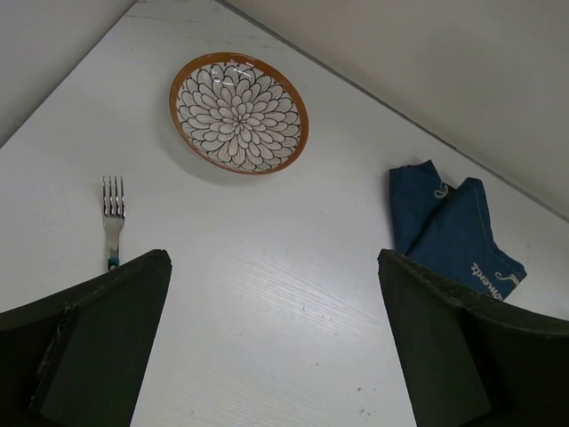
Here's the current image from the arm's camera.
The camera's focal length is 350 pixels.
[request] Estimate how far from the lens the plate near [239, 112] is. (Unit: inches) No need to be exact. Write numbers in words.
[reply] twenty-one inches
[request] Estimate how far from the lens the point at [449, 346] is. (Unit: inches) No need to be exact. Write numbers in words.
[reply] three inches
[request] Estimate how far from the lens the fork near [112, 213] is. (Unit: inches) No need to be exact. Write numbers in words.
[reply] seventeen inches
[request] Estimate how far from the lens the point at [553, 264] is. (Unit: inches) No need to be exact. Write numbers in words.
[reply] twenty-seven inches
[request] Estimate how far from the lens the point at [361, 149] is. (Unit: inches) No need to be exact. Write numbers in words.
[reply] twenty-four inches
